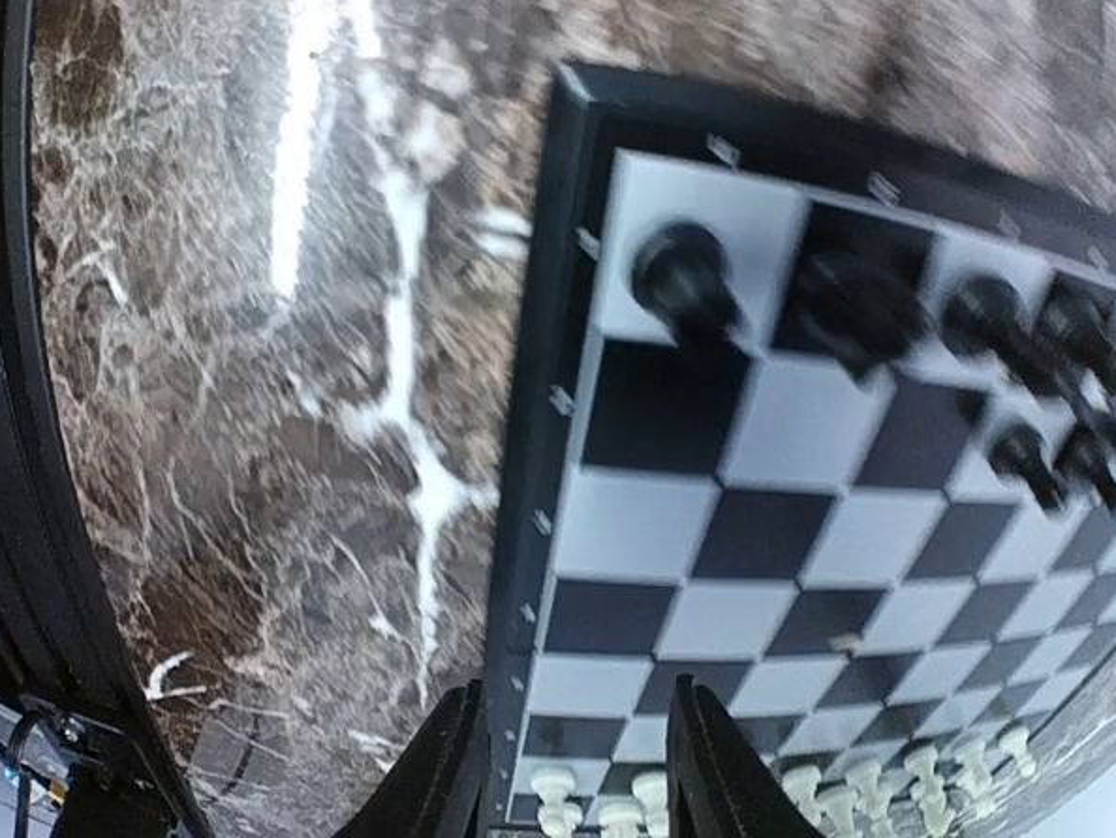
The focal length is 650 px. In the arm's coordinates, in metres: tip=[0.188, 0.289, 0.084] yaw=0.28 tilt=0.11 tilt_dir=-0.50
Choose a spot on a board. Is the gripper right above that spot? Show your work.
Board: pixel (791, 425)
Going straight down, the gripper lands at: (560, 511)
Gap right in the image ≈ 0.048 m
Gap up in the image ≈ 0.021 m
Image right, in the arm's axes = (cos(yaw), sin(yaw)) = (cos(0.28), sin(0.28)) = (0.961, 0.276)
Image up, in the arm's axes = (-sin(yaw), cos(yaw)) = (-0.276, 0.961)
Move = gap right · image right + gap up · image up = 0.048 · (0.961, 0.276) + 0.021 · (-0.276, 0.961) = (0.040, 0.033) m
New position = tip + move = (0.188, 0.289) + (0.040, 0.033) = (0.228, 0.322) m
Length of the move = √(0.040² + 0.033²) = 0.052 m
Lined up (within 0.02 m)? 0.052 ≥ 0.02, so no
